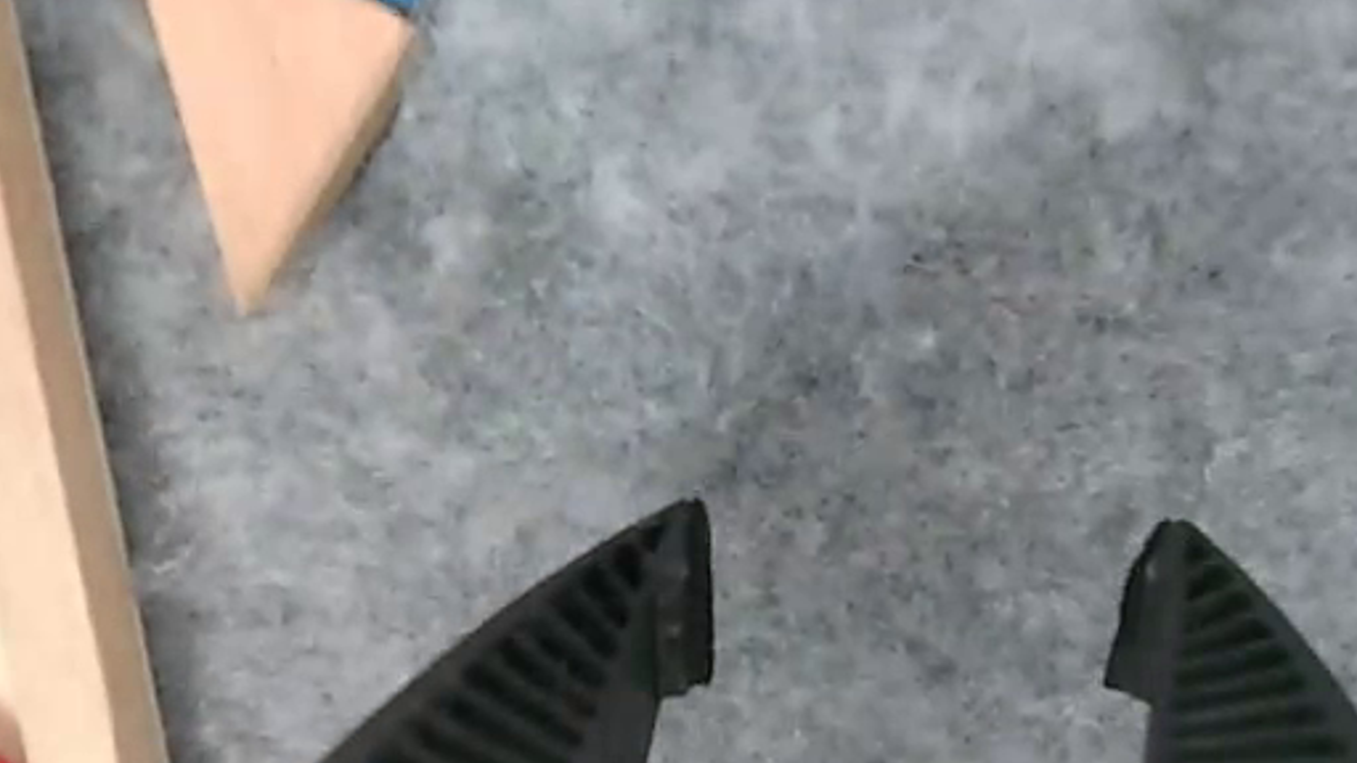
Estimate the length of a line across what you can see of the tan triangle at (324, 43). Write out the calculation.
Actual size ≈ 2.5 cm
Endpoints: (172, 86), (409, 19)
Apparent size = √((409 − 172)² + (86 − 19)²) = 246 px
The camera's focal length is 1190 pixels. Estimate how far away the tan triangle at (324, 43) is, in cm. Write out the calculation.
Depth = focal length × actual size / apparent size = 1190 × 2.5 / 246 = 12.1 cm
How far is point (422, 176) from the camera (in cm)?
13.2
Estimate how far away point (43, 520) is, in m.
0.125
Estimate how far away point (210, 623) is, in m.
0.136
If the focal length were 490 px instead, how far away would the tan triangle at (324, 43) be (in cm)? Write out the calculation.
Depth = focal length × actual size / apparent size = 490 × 2.5 / 246 = 5.0 cm
